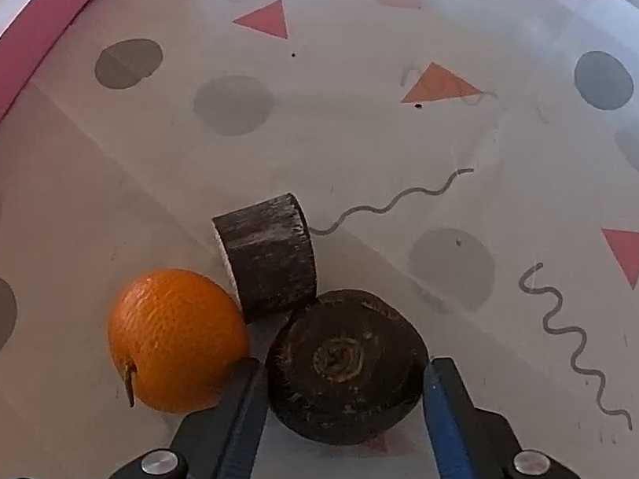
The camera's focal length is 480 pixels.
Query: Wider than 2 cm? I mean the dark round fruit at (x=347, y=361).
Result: Yes.
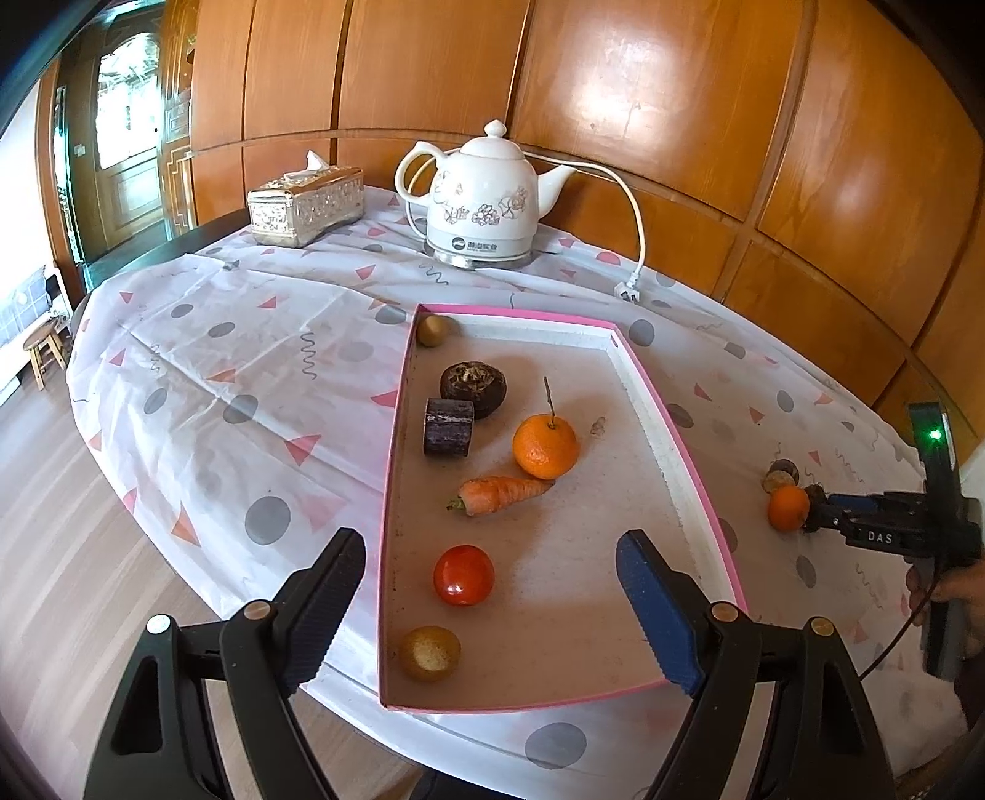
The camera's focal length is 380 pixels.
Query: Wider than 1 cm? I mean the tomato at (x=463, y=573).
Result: Yes.
